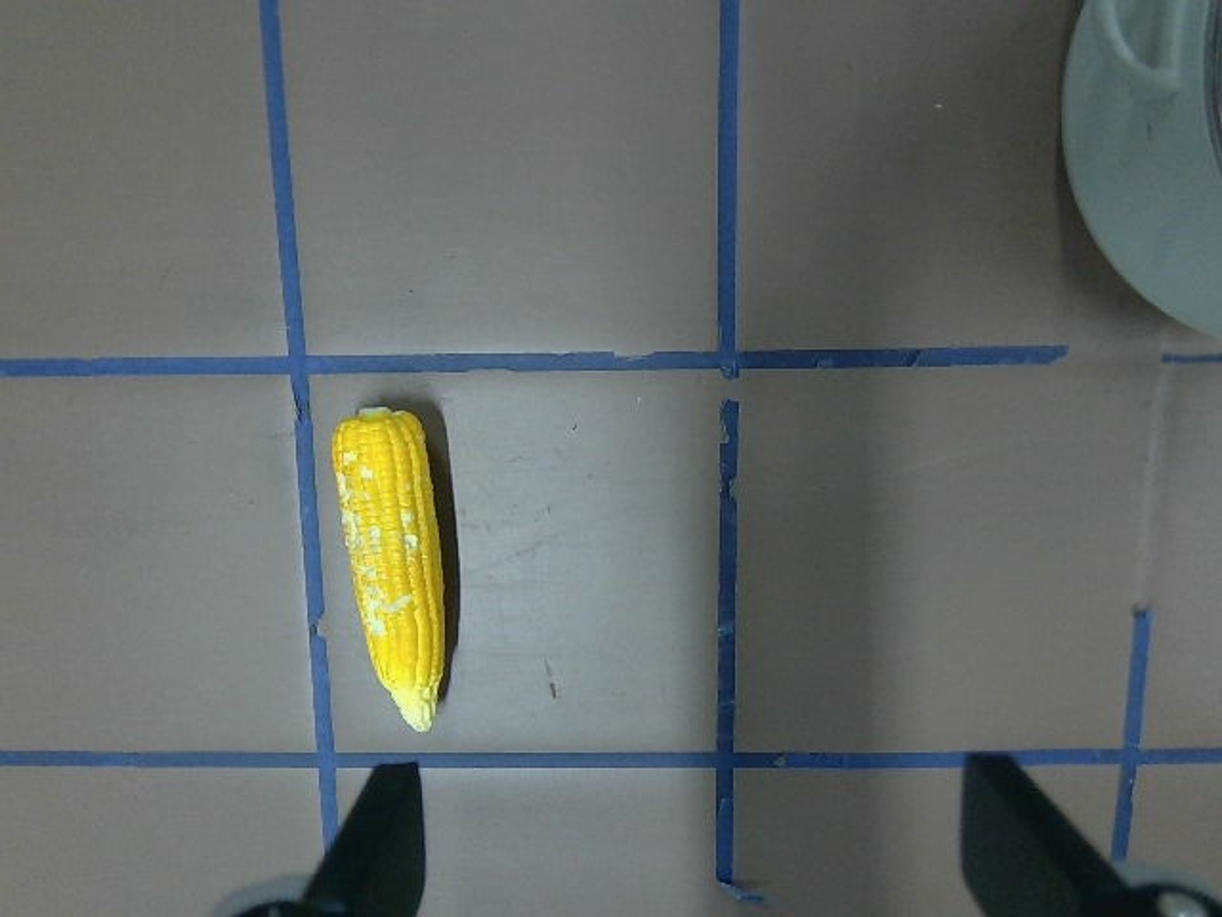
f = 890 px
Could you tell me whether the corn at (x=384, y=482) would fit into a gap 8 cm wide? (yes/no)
Yes
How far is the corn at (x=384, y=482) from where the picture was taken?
45.6 cm
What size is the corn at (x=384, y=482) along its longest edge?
18.4 cm
